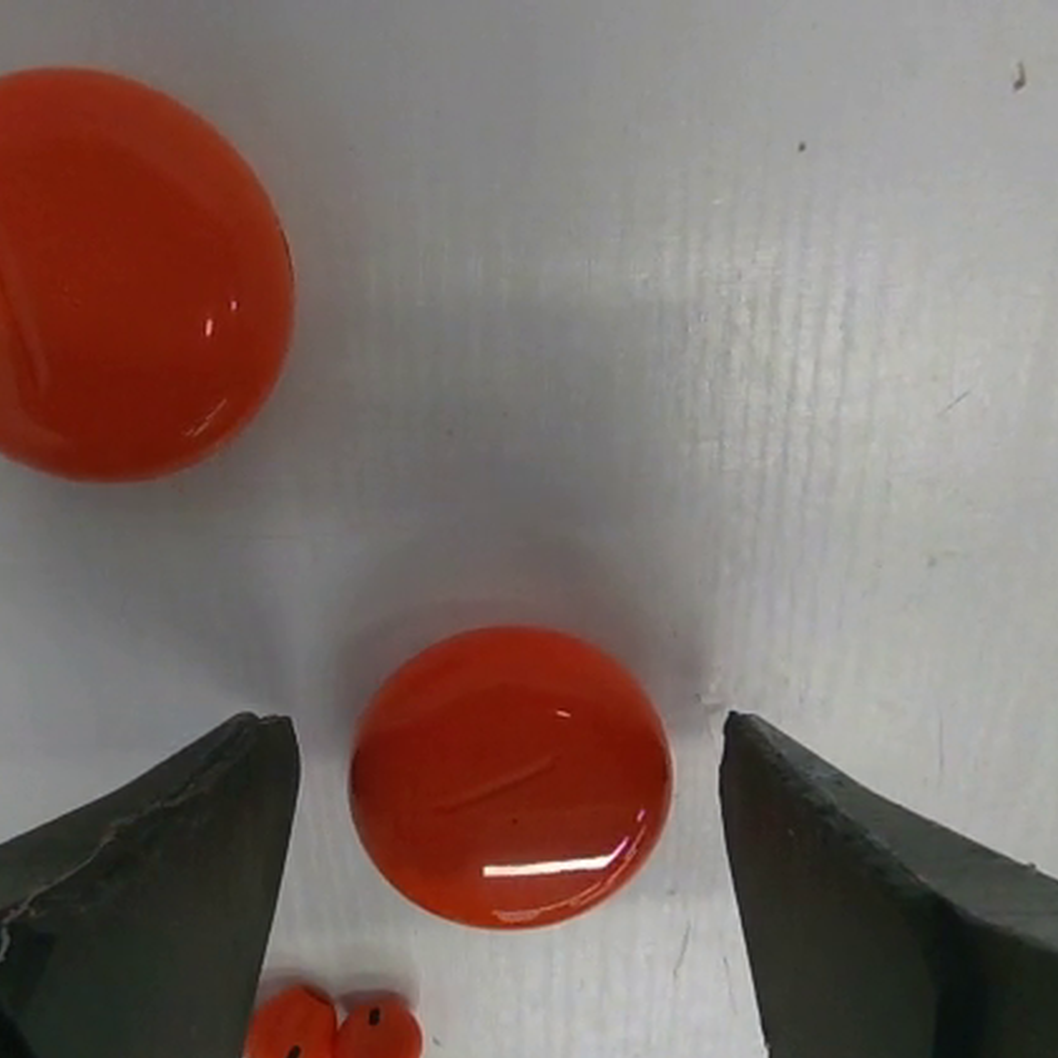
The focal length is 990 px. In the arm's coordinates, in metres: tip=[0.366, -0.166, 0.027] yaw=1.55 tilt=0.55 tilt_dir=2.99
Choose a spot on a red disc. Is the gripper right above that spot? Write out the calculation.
Red disc: pixel (89, 275)
Where the gripper would land: (501, 732)
Gap right in the picture ≈ -0.049 m
Gap up in the picture ≈ 0.066 m
Picture right, in the arm's axes = (cos(yaw), sin(yaw)) = (cos(1.55), sin(1.55)) = (0.021, 1.000)
Picture up, in the arm's axes = (-sin(yaw), cos(yaw)) = (-1.000, 0.021)
Move = gap right × picture right + gap up × picture up = -0.049 × (0.021, 1.000) + 0.066 × (-1.000, 0.021) = (-0.067, -0.048) m
Target = tip + move = (0.366, -0.166) + (-0.067, -0.048) = (0.299, -0.214) m
Distance to move = √((-0.067)² + (-0.048)²) = 0.082 m
Lined up (within 0.02 m)? 0.082 ≥ 0.02, so no
